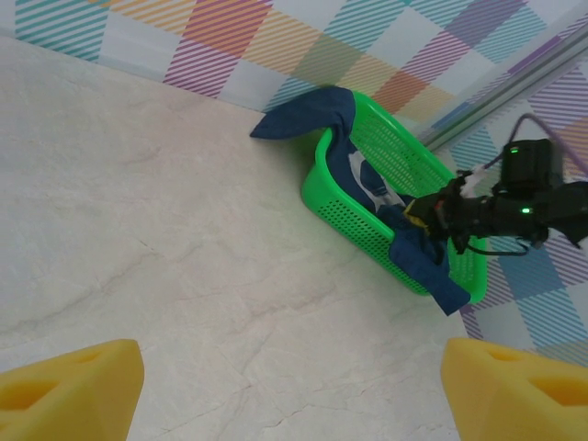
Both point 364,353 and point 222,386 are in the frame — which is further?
point 364,353

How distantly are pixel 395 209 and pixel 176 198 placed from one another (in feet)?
1.229

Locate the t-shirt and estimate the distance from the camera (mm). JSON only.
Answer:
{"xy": [418, 258], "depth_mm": 520}

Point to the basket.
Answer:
(363, 197)

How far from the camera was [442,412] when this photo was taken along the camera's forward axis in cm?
55.8

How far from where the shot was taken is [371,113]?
66.0cm

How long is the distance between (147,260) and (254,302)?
0.454 ft

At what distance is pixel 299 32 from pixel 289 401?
0.486 metres

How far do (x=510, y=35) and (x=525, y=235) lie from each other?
1.198 feet

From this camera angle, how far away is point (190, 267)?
42.6cm

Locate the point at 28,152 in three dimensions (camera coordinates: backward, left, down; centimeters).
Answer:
(-37.7, 27.4, -7.3)

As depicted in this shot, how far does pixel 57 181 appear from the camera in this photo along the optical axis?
1.249ft

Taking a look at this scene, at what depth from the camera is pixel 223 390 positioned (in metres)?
0.387

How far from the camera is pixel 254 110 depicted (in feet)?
2.005

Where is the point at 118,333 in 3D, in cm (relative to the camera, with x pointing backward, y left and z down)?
(-35.3, 16.8, 11.1)

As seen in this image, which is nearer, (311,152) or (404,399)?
(404,399)

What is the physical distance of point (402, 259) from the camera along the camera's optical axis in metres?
0.515

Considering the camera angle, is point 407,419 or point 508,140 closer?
point 407,419

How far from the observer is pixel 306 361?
18.14 inches
